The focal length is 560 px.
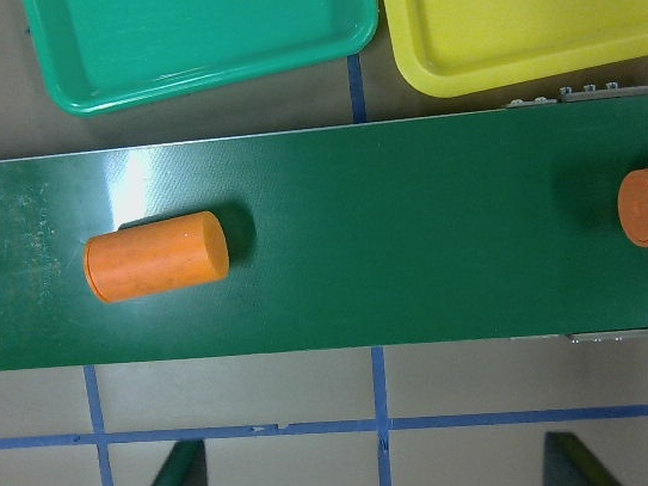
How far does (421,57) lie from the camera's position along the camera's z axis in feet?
1.31

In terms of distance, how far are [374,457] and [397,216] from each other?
0.22m

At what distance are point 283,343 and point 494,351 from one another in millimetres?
177

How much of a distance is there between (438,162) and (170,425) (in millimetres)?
317

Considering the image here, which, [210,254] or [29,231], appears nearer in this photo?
[210,254]

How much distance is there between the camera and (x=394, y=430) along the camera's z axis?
461mm

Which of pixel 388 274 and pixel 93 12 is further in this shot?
pixel 93 12

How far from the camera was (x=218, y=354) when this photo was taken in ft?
1.27

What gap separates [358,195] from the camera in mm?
366

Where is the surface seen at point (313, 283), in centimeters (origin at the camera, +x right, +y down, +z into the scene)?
(-0.7, 2.8, 37.7)

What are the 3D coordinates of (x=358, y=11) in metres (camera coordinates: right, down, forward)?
(0.025, -0.165, 0.396)

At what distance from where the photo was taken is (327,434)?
0.47m

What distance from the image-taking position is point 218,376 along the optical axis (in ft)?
1.53

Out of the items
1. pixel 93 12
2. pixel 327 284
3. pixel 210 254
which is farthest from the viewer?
pixel 93 12

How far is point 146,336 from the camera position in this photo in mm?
392

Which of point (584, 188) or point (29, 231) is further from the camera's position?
point (29, 231)

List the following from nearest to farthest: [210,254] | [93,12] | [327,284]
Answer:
1. [210,254]
2. [327,284]
3. [93,12]

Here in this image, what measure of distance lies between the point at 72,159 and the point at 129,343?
0.436 ft

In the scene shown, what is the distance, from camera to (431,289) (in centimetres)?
37.0

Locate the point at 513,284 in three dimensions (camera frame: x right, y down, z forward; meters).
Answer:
(0.125, 0.028, 0.365)

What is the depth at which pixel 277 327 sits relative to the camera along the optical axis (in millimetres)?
383

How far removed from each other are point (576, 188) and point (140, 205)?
289mm

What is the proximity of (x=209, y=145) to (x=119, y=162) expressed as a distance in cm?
6.3
